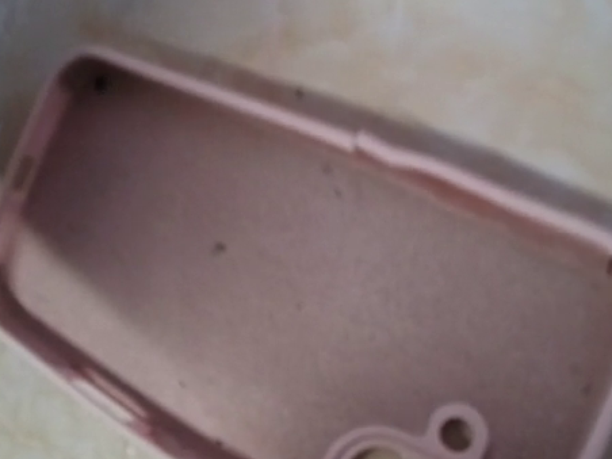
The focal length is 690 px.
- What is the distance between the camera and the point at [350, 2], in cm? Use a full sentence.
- The estimated depth of the point at [350, 2] from the camera is 14.8 cm.
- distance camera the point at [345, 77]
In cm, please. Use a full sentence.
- The estimated depth of the point at [345, 77] from the camera is 14.6 cm.
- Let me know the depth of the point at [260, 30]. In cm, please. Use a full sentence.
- Looking through the camera, the point at [260, 30] is about 15.8 cm away.
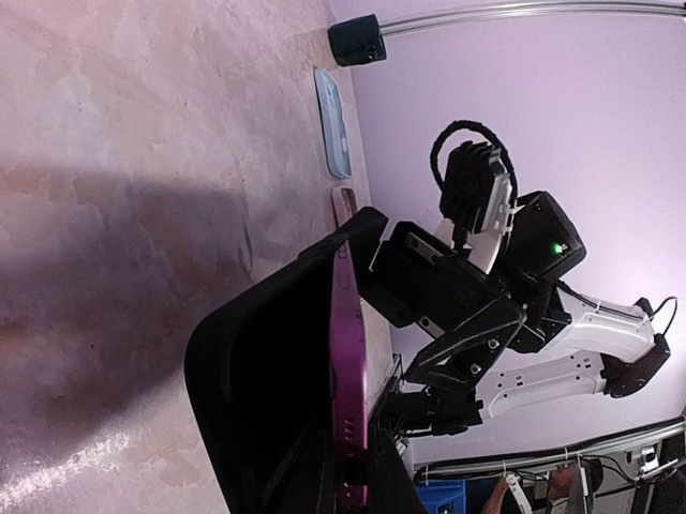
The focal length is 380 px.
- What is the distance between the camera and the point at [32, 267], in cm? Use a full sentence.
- The estimated depth of the point at [32, 267] from the camera is 9.5 cm.
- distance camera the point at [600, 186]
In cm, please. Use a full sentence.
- The estimated depth of the point at [600, 186] from the camera is 66.0 cm.
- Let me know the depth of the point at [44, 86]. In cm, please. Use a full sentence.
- Looking through the camera, the point at [44, 86] is about 9.9 cm away.
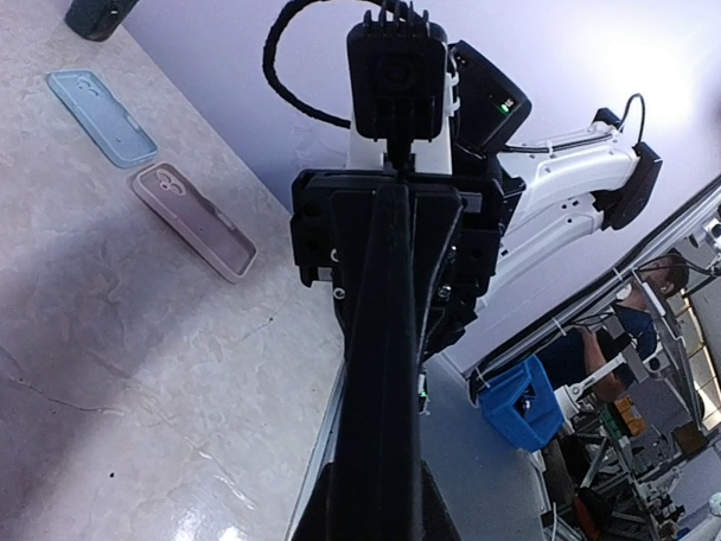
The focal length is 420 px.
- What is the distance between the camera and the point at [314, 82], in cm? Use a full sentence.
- The estimated depth of the point at [314, 82] from the camera is 63.0 cm.
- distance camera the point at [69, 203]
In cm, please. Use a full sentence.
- The estimated depth of the point at [69, 203] from the camera is 28.3 cm.
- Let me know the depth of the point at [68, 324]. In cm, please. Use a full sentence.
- Looking through the camera, the point at [68, 324] is about 22.6 cm away.
